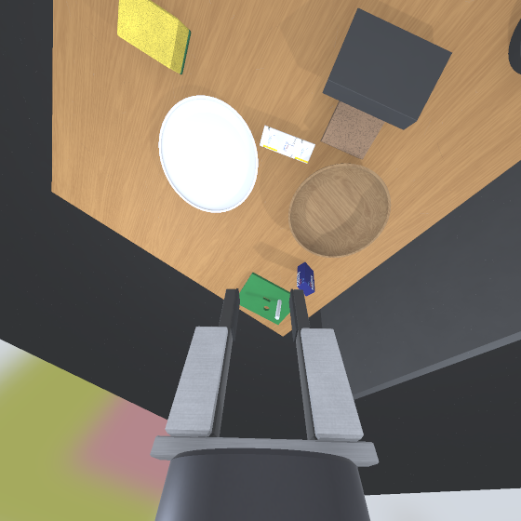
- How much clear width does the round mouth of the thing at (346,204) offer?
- 0.169 meters
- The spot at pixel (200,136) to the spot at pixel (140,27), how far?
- 0.149 meters
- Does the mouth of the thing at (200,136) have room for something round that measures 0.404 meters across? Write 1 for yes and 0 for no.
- 0
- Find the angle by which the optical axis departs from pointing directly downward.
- 33°
